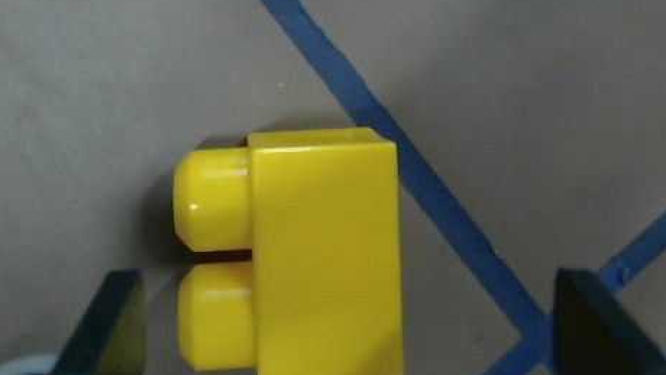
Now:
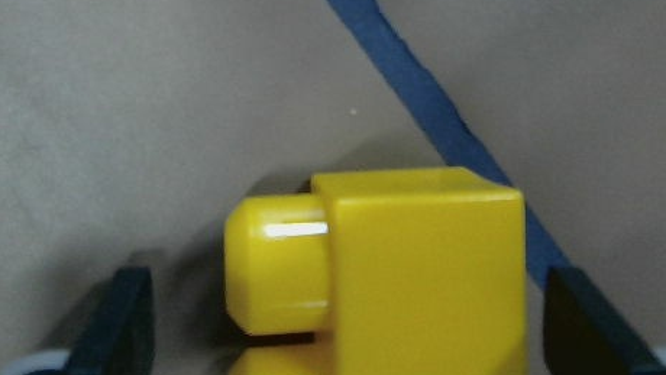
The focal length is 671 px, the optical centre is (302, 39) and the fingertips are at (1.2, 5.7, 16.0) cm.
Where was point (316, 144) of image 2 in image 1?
[251, 109]
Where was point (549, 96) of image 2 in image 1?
[438, 70]
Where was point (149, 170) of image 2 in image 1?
[120, 130]
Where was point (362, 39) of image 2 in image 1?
[289, 29]
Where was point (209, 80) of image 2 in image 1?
[166, 61]
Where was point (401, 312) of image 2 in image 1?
[304, 234]
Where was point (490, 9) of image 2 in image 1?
[391, 2]
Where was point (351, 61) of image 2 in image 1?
[280, 46]
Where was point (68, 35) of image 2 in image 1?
[56, 28]
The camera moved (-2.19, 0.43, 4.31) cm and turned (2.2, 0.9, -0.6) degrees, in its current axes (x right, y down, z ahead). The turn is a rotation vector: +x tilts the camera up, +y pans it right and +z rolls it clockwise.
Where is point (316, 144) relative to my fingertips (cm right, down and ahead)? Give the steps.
In image 1: (251, 109)
Lens distortion: small
With the camera's turn undone = (251, 109) rotated by (-2.2, -0.9, 0.6) degrees = (239, 135)
Parallax in x = 239 - 316 = -77 px
Pixels from centre = 239 - 302 = -63 px
Depth = (focal length * move right - pixels from centre * move ahead) / parallax = (671 * (-2.19) - (-63) * 4.31) / (-77) = (-1469.49 - (-271.53)) / (-77) = -1197.96 / (-77) = 15.6 cm
Right of the camera = (x - centre x) * depth / focal length = (316 - 302) * 15.6 / 671 = 0.3 cm
Down from the camera = (y - centre y) * depth / focal length = (144 - 39) * 15.6 / 671 = 2.4 cm
From the fingertips = (right, down, depth) - fingertips = (0.3, 2.4, 15.6) - (1.2, 5.7, 16.0) = (-0.9, -3.3, -0.4) cm
Between the fingers? no
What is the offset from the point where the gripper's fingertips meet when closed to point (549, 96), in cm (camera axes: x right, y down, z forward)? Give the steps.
In image 1: (438, 70)
Lens distortion: small
With the camera's turn undone = (438, 70) rotated by (-2.2, -0.9, 0.6) degrees = (427, 97)
Parallax in x = 427 - 549 = -122 px
Pixels from centre = 427 - 302 = 125 px
Depth = (focal length * move right - pixels from centre * move ahead) / parallax = (671 * (-2.19) - 125 * 4.31) / (-122) = (-1469.49 - 538.75) / (-122) = -2008.24 / (-122) = 16.5 cm
Right of the camera = (x - centre x) * depth / focal length = (549 - 302) * 16.5 / 671 = 6.1 cm
Down from the camera = (y - centre y) * depth / focal length = (96 - 39) * 16.5 / 671 = 1.4 cm
From the fingertips = (right, down, depth) - fingertips = (6.1, 1.4, 16.5) - (1.2, 5.7, 16.0) = (4.9, -4.3, 0.5) cm
Between the fingers? no
